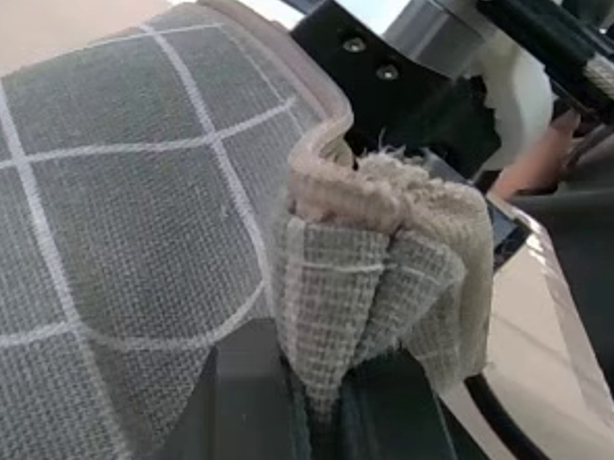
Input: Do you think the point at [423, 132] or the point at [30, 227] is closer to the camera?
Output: point at [30, 227]
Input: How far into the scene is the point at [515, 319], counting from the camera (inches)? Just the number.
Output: 17
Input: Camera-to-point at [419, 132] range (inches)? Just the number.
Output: 7
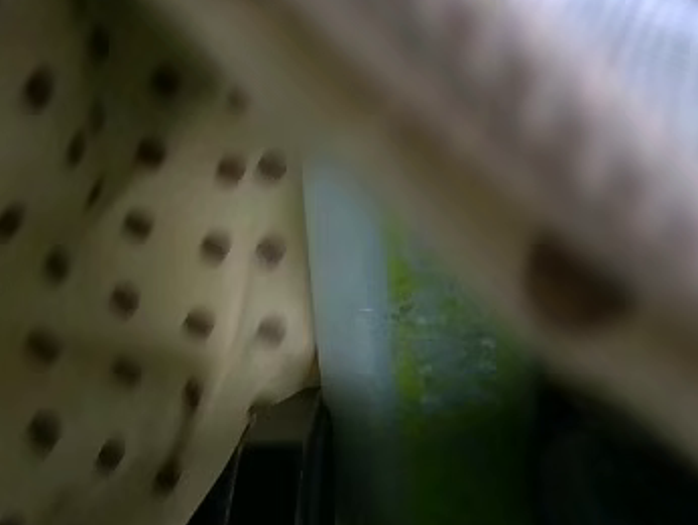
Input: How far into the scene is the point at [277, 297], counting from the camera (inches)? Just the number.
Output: 4
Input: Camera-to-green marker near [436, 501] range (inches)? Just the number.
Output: 3
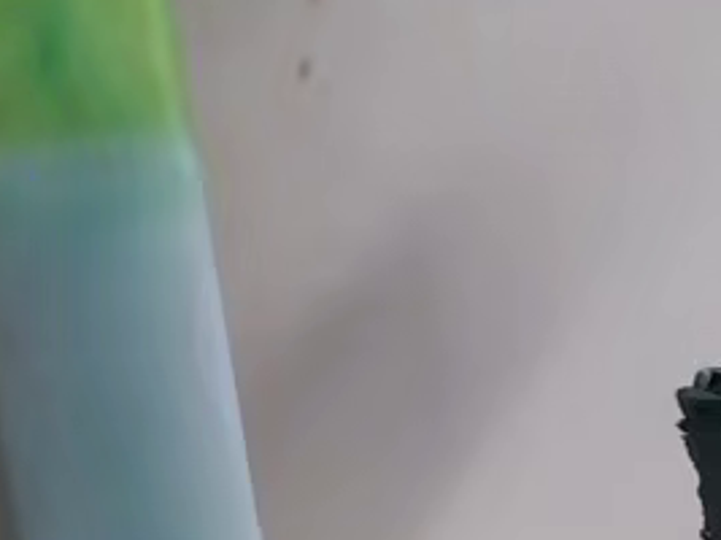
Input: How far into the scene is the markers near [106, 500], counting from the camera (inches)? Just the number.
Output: 4
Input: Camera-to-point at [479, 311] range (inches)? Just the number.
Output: 6
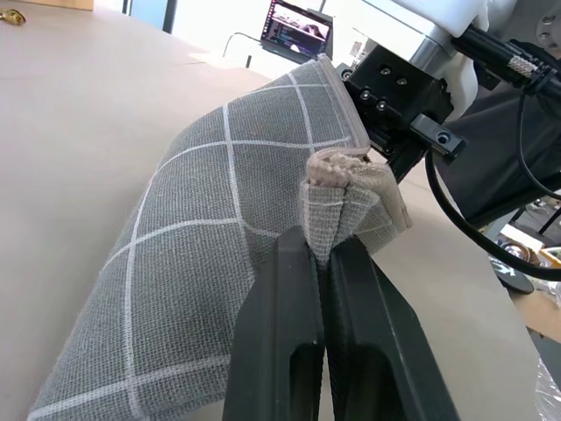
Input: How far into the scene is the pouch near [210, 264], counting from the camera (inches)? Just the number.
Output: 4
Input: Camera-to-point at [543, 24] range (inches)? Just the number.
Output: 6
